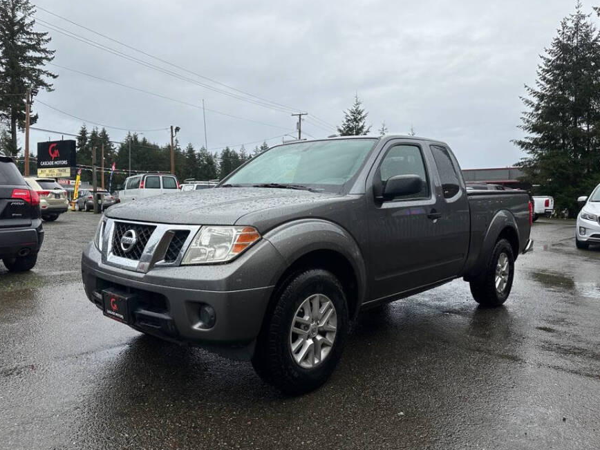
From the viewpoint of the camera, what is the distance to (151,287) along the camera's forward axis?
8.88 ft

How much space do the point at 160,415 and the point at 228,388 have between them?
498 millimetres

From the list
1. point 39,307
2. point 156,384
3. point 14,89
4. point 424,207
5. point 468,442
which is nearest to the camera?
point 468,442

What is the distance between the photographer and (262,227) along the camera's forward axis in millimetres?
2741

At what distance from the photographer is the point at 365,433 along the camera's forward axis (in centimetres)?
253

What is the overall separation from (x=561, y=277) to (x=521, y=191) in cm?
255

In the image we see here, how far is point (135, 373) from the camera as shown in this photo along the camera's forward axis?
3220 millimetres

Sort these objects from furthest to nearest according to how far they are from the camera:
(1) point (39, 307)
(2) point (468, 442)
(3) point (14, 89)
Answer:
(3) point (14, 89), (1) point (39, 307), (2) point (468, 442)

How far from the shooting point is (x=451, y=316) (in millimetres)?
4962

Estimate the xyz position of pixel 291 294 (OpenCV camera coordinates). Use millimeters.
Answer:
(-52, 416, 2788)

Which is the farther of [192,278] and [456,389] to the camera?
[456,389]

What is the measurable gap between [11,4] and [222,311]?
55.4 meters

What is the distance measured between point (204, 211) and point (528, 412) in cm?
228

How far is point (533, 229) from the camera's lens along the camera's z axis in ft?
59.0

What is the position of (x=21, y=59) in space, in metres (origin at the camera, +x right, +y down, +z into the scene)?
(-27.22, -16.16, 44.96)

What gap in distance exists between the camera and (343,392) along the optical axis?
3031mm

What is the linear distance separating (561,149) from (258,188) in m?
31.4

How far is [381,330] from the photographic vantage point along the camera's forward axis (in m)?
4.40

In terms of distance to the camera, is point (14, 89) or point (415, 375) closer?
point (415, 375)

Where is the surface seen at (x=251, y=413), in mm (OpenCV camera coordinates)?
(-280, 1096, 2717)

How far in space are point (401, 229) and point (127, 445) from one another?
241 centimetres

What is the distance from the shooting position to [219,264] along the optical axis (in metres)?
2.62

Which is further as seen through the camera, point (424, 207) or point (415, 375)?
point (424, 207)
